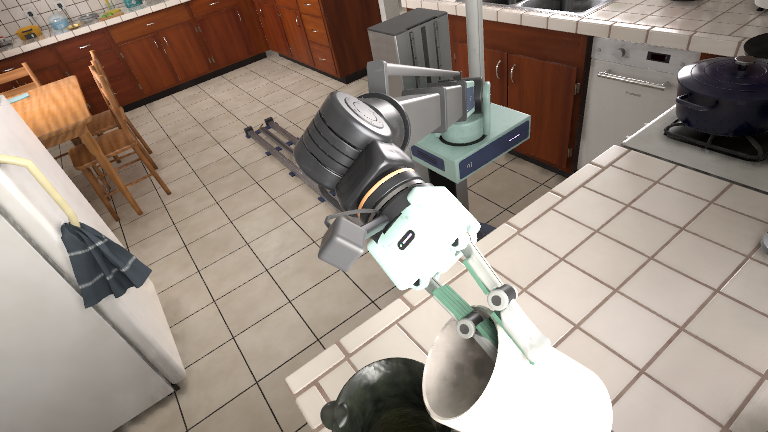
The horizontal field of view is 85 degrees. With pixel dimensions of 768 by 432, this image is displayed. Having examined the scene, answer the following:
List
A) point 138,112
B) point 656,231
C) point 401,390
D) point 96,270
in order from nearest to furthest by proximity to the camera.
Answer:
1. point 401,390
2. point 656,231
3. point 96,270
4. point 138,112

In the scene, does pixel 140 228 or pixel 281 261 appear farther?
pixel 140 228

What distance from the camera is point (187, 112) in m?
4.38

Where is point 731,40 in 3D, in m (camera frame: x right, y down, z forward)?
(1.178, -0.595, 1.428)

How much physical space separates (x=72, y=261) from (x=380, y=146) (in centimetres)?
139.8

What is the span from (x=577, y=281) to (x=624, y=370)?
18.3cm

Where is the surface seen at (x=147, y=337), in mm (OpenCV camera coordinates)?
(-905, 465, 1612)

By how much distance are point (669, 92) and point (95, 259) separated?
2244 millimetres

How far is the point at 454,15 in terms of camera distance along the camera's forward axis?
8.069ft

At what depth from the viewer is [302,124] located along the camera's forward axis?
365.8 centimetres

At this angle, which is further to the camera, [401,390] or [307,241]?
[307,241]

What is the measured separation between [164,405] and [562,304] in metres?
1.75

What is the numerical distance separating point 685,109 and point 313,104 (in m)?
3.33

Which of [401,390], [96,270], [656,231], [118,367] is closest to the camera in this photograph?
[401,390]

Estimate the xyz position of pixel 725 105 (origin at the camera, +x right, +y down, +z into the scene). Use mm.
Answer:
(758, -245, 936)

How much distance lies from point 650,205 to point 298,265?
1.76 metres

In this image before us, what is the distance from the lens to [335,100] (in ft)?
1.16

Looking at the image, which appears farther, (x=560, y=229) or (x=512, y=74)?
(x=512, y=74)

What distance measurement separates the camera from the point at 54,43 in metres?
4.08

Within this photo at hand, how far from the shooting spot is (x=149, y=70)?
4.62 meters

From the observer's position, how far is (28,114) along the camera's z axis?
9.062ft

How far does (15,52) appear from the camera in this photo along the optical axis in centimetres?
390.9

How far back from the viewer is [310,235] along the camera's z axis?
2480mm
